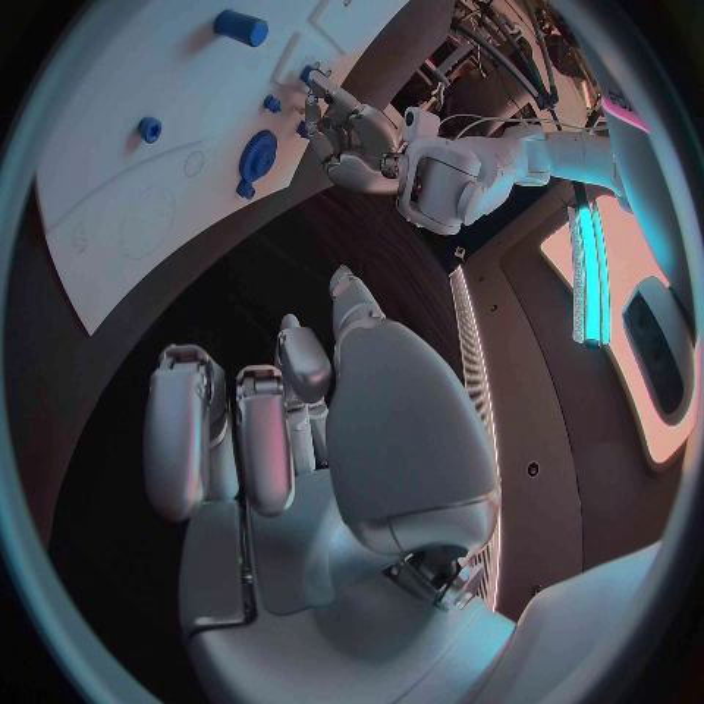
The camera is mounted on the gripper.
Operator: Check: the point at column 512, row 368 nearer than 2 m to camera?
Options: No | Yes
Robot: Yes
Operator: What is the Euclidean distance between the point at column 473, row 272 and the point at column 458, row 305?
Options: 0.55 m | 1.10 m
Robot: 0.55 m
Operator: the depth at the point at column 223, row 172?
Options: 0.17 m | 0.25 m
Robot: 0.17 m
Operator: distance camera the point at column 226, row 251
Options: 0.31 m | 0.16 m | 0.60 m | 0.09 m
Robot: 0.31 m
